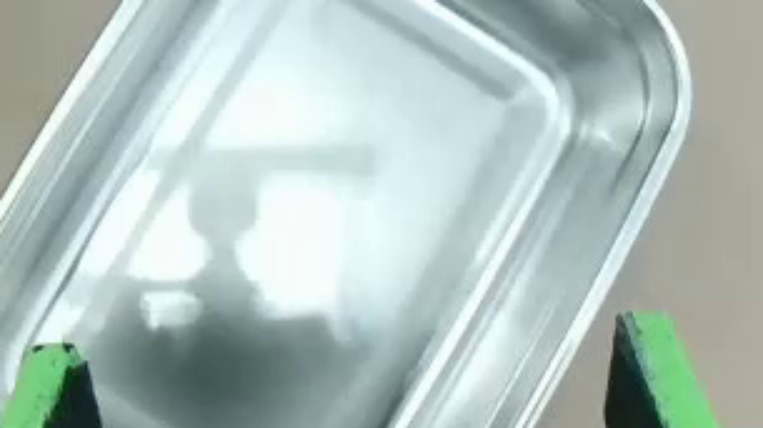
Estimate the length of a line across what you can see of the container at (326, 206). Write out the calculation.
True span ≈ 12.4 cm
Edges: (64, 98), (551, 390)
Span in pixels = √((551 − 64)² + (390 − 98)²) = 568 px
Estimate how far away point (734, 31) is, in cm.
27.0
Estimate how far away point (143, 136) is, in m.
0.24
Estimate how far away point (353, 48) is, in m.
0.25
